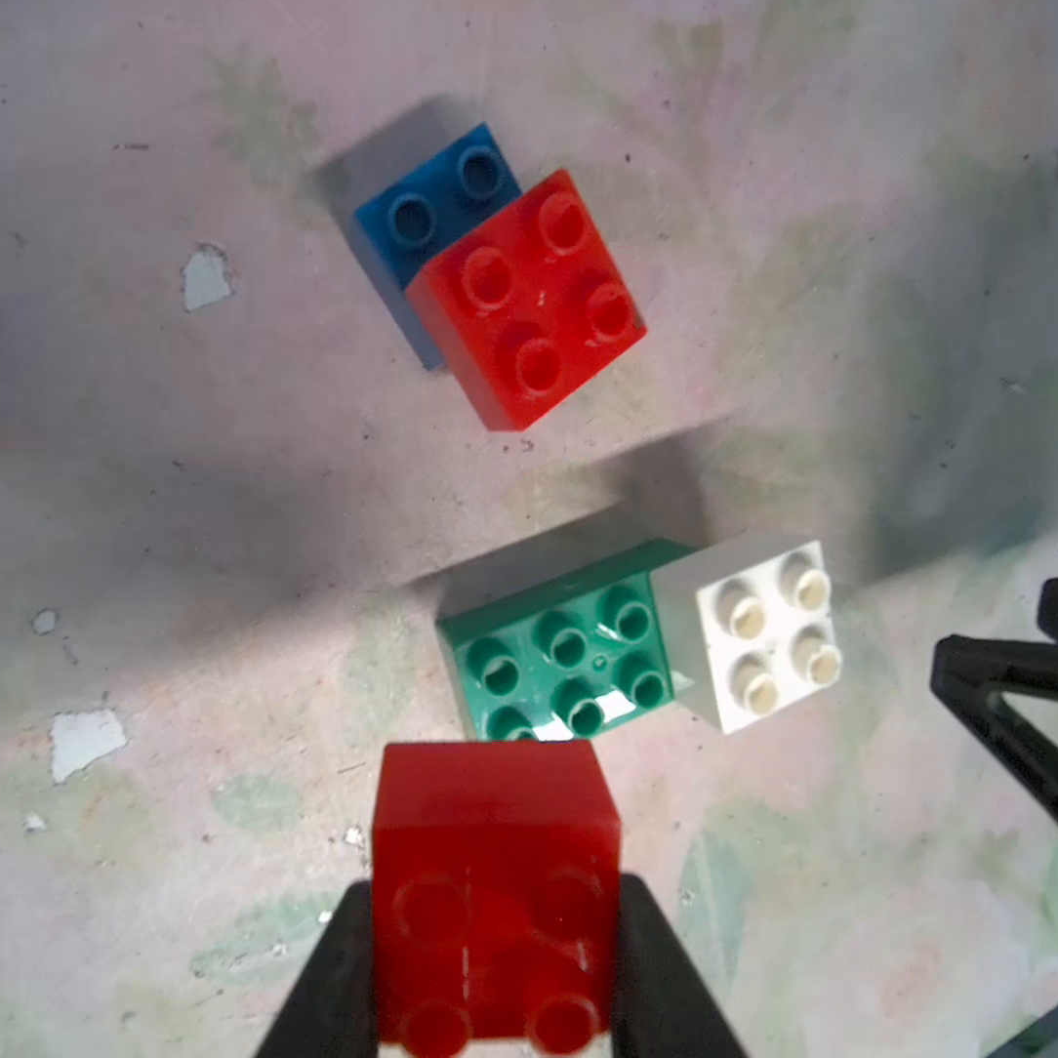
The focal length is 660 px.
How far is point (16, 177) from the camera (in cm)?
12.1
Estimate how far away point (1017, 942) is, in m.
0.23
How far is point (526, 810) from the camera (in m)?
0.08
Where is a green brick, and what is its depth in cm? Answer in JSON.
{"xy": [557, 653], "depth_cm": 14.4}
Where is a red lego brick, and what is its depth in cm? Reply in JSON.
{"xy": [492, 816], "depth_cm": 8.1}
